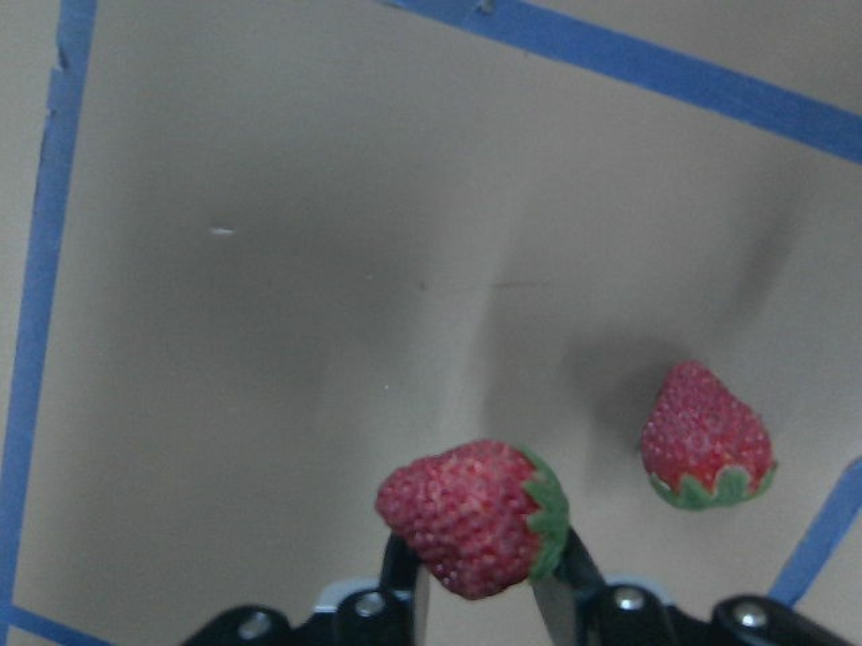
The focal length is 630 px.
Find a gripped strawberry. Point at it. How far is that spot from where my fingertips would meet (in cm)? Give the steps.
Where the fingertips would meet: pixel (480, 550), depth ≈ 16.0 cm
Gripped strawberry: pixel (480, 508), depth ≈ 12.0 cm
Ahead = object depth - fingertip depth = 12.0 - 16.0 = -4.0 cm
Right of the fingertips ≈ -0.3 cm
Down from the fingertips ≈ -2.3 cm
Straight-line distance = √(ahead² + right² + down²) = √((-4.0)² + (-0.3)² + (-2.3)²) = 4.6 cm
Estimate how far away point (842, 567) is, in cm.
17.7
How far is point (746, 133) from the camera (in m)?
0.148
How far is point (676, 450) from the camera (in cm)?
14.8
